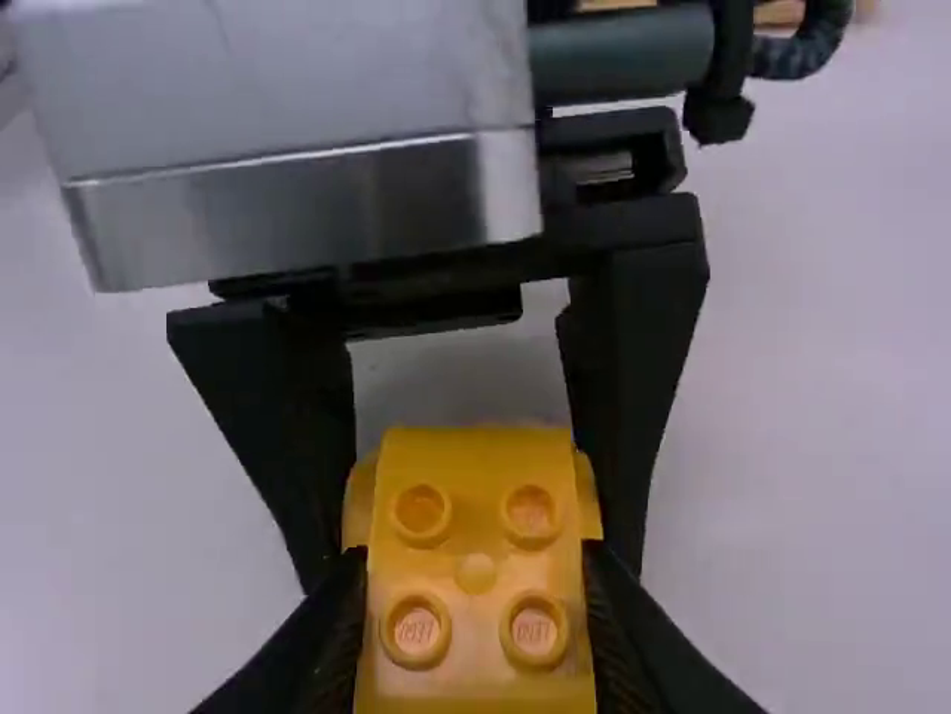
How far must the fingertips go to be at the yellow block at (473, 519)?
1.1cm
